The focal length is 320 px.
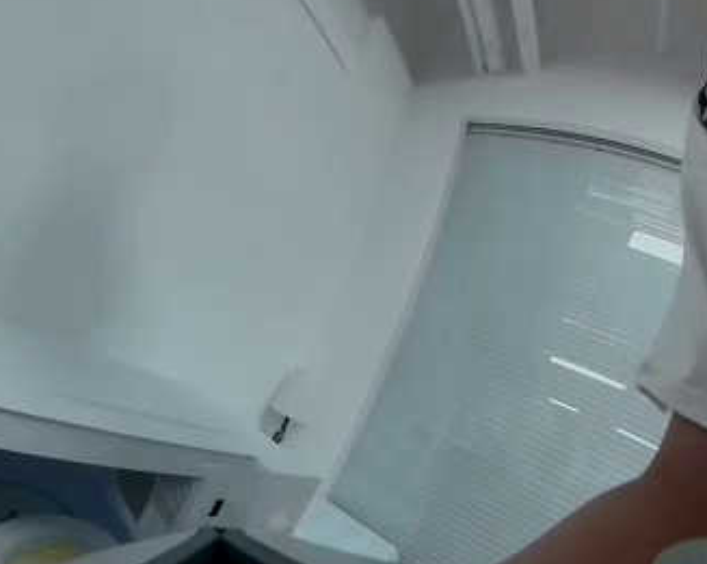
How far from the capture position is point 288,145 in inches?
38.51

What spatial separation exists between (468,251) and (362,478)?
0.888 m

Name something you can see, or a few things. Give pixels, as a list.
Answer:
- plate (37,552)

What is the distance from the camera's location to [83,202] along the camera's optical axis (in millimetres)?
494

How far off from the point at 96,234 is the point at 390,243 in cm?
105.2

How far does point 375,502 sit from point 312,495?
0.809 meters

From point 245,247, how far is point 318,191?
0.360m

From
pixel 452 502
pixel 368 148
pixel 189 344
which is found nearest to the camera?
pixel 189 344

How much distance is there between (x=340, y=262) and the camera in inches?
50.87

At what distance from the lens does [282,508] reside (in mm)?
282

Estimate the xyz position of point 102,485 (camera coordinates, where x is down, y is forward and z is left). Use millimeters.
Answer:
(279, 302, 341)

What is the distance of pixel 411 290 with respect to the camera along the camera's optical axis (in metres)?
1.258

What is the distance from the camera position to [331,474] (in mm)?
1029

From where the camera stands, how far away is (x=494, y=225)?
1.292 m

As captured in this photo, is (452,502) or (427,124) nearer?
(452,502)

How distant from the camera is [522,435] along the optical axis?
0.952 meters

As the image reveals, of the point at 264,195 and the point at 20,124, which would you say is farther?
the point at 264,195

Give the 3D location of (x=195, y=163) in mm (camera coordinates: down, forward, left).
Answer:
(-296, 714, 342)
